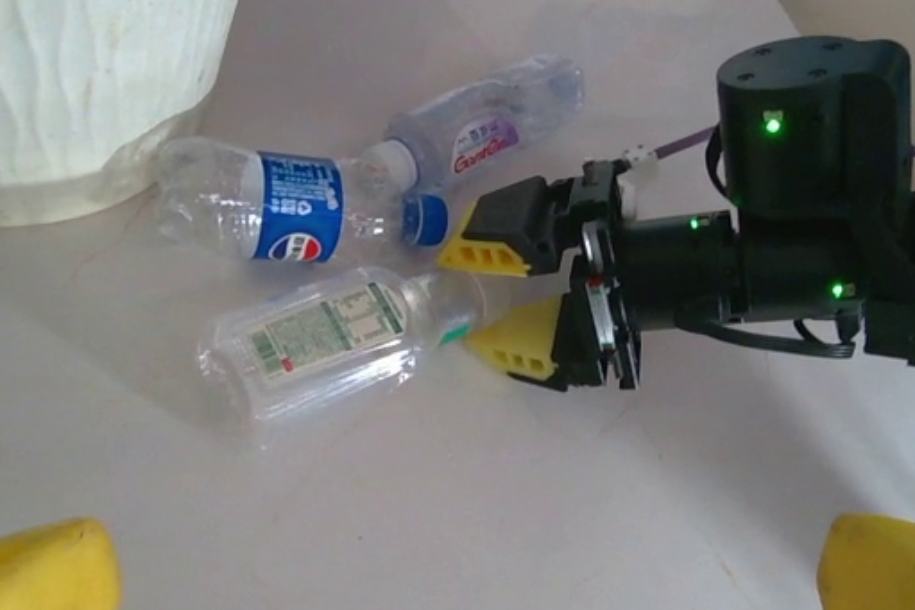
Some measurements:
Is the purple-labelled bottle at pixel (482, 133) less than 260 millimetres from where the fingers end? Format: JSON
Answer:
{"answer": false}
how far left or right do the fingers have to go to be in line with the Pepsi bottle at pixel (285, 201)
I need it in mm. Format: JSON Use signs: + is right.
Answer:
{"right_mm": -88}
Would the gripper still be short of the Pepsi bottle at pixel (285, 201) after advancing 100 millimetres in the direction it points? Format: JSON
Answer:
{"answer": true}
